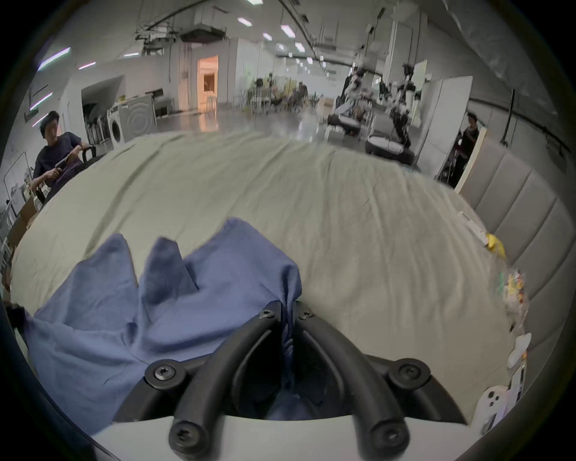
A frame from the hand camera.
Is distance camera to point (379,280) smaller than 50 centimetres? Write 1 for yes and 0 for no.
=> 1
Now find how far point (159,115) is from point (370,140). No need to be exact. Spell it out.
=> seven hundred six centimetres
How much distance separates the camera from point (331,332)? No need to be exact. Spell it out.
=> seven centimetres
Point (209,200) — depth? No need to be exact. Spell it out.
=> twenty-nine centimetres
Quick one: depth of point (359,161)? No need to be exact. Spell it out.
=> fifty-three centimetres
What's the depth of point (370,140) in this frame? No need to be exact. Spell it out.
=> two hundred centimetres
Point (159,115) or point (231,302), farther from camera?
=> point (159,115)
